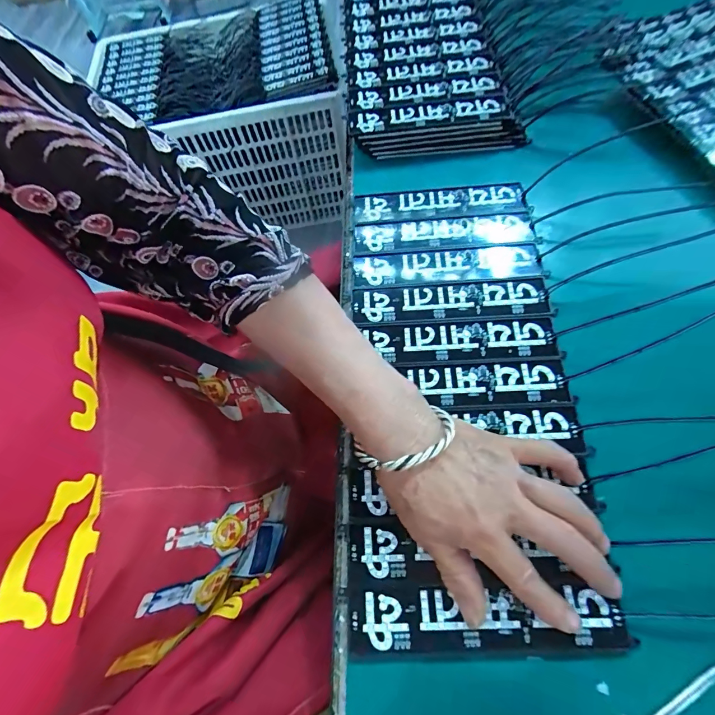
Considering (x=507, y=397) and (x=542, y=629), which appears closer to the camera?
(x=542, y=629)

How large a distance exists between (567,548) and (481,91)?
0.475 meters

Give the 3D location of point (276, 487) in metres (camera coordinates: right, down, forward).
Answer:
(-0.074, 0.119, 0.336)

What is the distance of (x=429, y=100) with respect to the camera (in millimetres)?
426

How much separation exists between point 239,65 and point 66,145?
119.4 centimetres

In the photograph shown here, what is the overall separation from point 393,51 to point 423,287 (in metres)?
0.352

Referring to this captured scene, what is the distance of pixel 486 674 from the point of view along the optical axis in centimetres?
22.6

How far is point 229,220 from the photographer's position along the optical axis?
0.787 feet

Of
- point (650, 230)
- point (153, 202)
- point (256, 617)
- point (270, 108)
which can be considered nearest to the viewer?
point (153, 202)

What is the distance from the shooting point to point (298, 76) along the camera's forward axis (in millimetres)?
950

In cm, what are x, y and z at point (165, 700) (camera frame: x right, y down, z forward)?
(-12.7, 22.7, 24.2)

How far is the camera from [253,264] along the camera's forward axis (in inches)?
9.61

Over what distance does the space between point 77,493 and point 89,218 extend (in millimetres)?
153

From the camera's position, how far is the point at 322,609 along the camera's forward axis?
287 millimetres

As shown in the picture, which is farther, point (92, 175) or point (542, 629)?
point (542, 629)

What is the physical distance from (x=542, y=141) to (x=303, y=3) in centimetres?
115.2

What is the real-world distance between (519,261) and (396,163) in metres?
0.195

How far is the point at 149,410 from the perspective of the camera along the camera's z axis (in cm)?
24.7

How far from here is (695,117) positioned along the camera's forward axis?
1.248 ft

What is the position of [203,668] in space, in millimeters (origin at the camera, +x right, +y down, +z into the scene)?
(-108, 217, 255)

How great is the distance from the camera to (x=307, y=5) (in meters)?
1.122

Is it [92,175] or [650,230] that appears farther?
[650,230]

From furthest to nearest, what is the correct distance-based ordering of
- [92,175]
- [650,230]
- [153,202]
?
[650,230]
[153,202]
[92,175]
